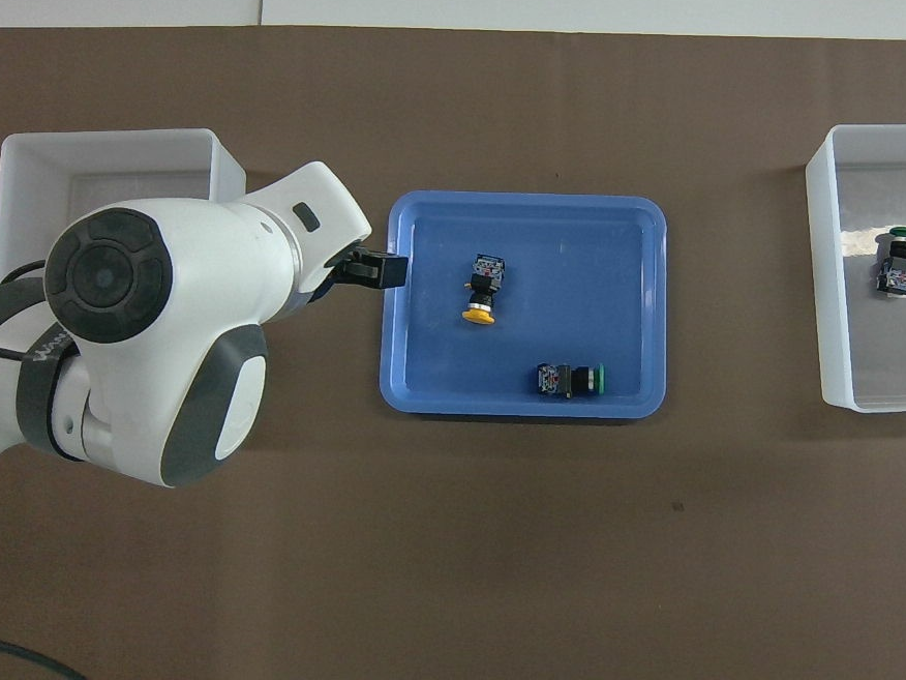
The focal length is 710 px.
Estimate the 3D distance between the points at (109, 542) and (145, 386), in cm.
56.1
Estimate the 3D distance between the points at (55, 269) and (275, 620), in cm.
59.4
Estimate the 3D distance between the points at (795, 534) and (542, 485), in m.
0.310
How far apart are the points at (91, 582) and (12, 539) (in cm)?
10.7
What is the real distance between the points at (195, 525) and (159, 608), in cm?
10.1
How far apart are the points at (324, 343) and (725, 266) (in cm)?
50.7
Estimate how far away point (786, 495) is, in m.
0.854
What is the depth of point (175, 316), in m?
0.382
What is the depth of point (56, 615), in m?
0.818
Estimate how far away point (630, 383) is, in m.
0.863
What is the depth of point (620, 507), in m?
0.851
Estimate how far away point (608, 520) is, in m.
0.851
